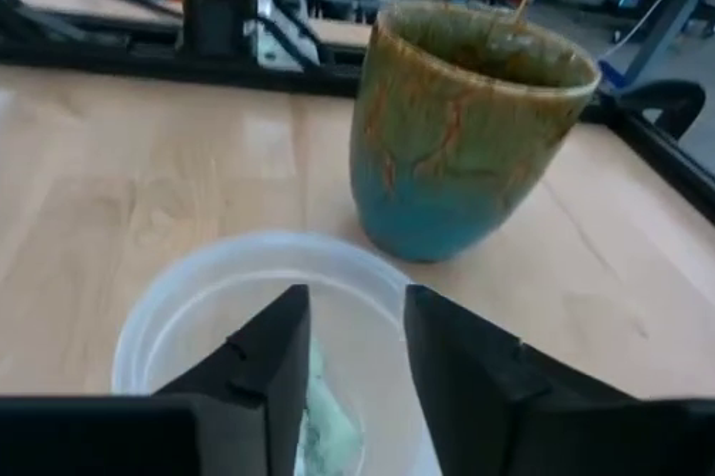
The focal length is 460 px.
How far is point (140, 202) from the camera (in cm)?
25.5
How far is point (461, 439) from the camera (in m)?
0.07
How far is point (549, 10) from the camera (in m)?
3.69
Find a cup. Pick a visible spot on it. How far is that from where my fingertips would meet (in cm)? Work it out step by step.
Where the fingertips would meet: pixel (355, 302), depth ≈ 10.9 cm
Cup: pixel (476, 87), depth ≈ 16.5 cm
Ahead = object depth − fingertip depth = 16.5 − 10.9 = 5.6 cm
Right of the fingertips ≈ 4.9 cm
Down from the fingertips ≈ -6.8 cm
Total distance = √(ahead² + right² + down²) = √(5.6² + 4.9² + (-6.8)²) = 10.1 cm
